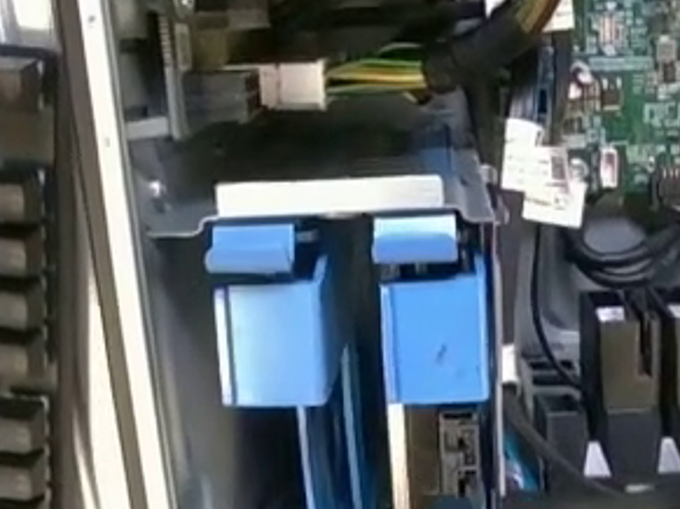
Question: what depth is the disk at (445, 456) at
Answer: Approximately 7.8 inches

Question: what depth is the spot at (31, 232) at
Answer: Approximately 12.9 inches

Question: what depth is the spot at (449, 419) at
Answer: Approximately 7.7 inches

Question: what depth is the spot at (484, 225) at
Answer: Approximately 7.2 inches

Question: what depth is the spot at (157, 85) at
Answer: Approximately 7.6 inches

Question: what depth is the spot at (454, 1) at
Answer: Approximately 12.0 inches

